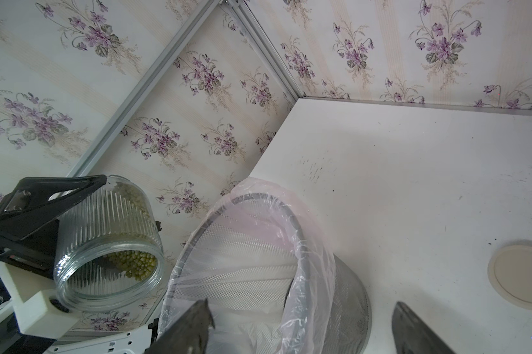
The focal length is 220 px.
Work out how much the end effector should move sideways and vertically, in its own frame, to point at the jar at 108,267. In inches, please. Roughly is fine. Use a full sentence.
The sideways and vertical offset from the gripper's axis to the jar at 108,267 is 7in left and 3in down.
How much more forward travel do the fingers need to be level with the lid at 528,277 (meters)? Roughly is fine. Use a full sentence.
The remaining forward travel before the fingers are even with the lid at 528,277 is 0.17m.
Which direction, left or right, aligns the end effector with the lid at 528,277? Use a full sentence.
Measured against the claw, the lid at 528,277 lies right.
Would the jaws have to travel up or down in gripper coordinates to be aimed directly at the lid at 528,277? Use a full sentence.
In the gripper's frame, pointing straight at the lid at 528,277 requires the gripper to move down.
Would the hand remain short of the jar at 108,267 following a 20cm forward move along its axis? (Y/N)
N
